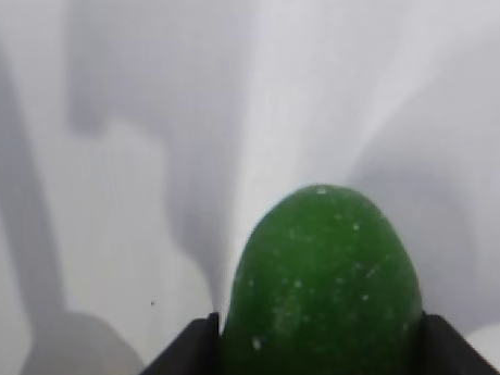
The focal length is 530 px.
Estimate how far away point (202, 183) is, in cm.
14.0
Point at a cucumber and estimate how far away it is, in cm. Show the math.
Pixel: (320, 341)
Opposite edges: (221, 348), (411, 367)
Span in the image = √((411 - 221)² + (367 - 348)²) = 191 px
Real span ≈ 3.7 cm
Depth = focal length · real span / span in the image = 530 · 3.7 / 191 = 10.3 cm
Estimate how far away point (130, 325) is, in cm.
14.9
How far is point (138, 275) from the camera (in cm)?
14.6
